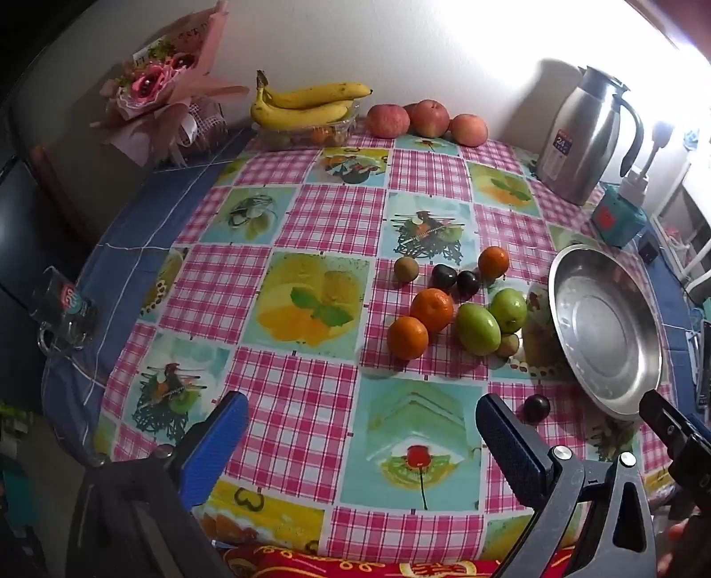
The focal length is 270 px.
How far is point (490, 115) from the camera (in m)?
0.405
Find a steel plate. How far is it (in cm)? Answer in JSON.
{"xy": [591, 275], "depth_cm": 28.4}
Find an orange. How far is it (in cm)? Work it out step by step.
Position in the image: (433, 306)
Edges: (417, 294), (449, 322)
Apparent size = √((449 - 417)² + (322 - 294)²) = 43 px
True size ≈ 3.9 cm
Distance from the camera = focal length × true size / apparent size = 270 × 3.9 / 43 = 24.5 cm
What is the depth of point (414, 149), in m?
0.411
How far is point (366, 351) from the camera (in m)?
0.252
